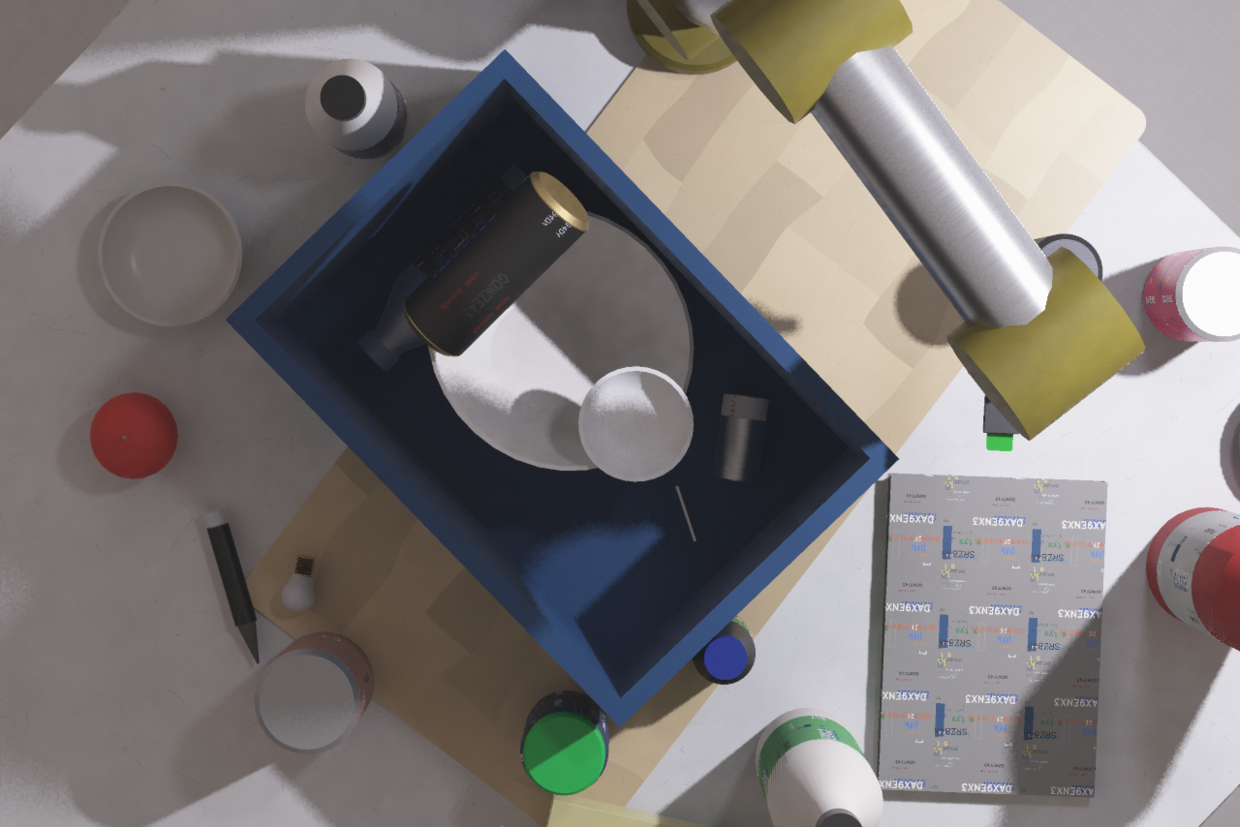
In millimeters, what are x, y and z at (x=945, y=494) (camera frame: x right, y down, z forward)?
(237, 59, 1934)

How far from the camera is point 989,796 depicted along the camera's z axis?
1958mm

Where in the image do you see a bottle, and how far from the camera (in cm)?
(727, 655), 184.8 cm

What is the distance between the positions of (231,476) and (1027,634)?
594mm

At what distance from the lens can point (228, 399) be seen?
1949mm

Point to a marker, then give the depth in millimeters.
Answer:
(232, 577), 1936 millimeters

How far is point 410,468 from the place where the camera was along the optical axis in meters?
1.84

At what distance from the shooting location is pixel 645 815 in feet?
6.36

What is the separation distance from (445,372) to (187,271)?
234mm

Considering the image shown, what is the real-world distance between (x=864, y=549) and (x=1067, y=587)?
0.490 ft

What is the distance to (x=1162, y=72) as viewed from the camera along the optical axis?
2816 mm

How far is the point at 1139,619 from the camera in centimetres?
195.4

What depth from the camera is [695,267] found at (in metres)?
1.77

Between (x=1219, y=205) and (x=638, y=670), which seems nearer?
(x=638, y=670)

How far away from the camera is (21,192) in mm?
1944

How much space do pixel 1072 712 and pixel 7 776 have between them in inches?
30.87

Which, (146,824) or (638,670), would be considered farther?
(146,824)

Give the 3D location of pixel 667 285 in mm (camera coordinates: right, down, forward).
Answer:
(34, -91, 1887)

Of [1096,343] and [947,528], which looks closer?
[1096,343]
